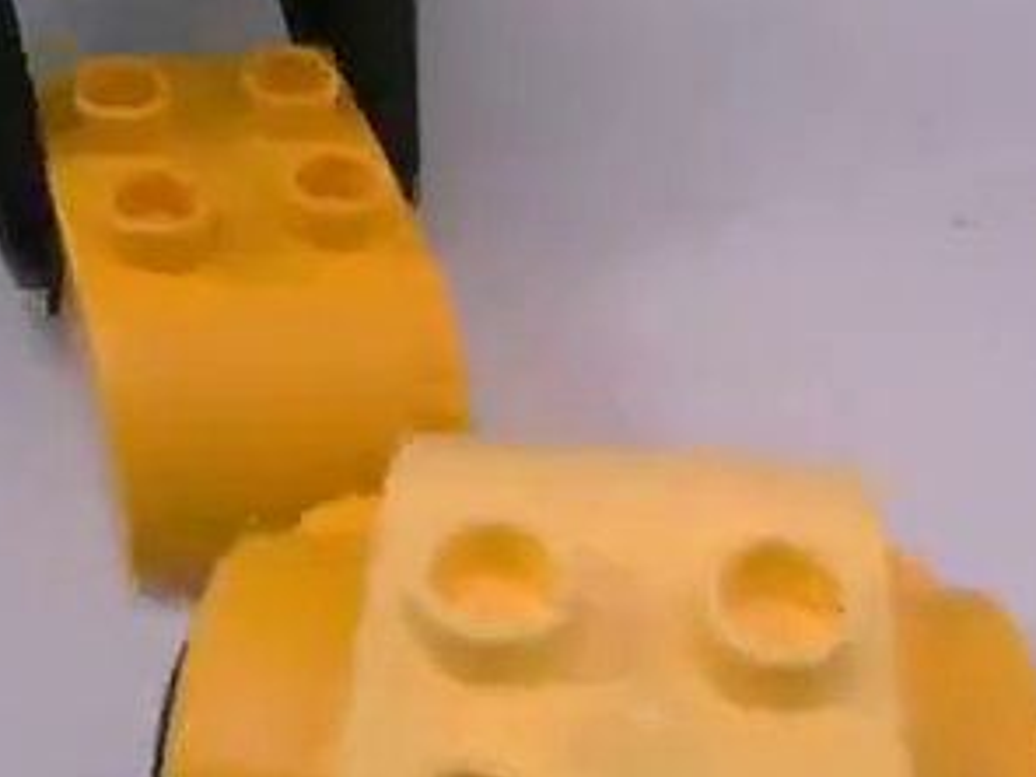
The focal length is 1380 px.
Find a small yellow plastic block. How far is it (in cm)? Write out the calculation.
Position in the image: (264, 323)
Edges: (82, 333), (427, 253)
Size in pixels = √((427 - 82)² + (333 - 253)²) = 354 px
Real size ≈ 3.2 cm
Depth = focal length · real size / size in pixels = 1380 · 3.2 / 354 = 12.5 cm
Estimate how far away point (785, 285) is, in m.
0.154
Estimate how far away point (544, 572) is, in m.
0.078
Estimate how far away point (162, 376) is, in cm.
11.7
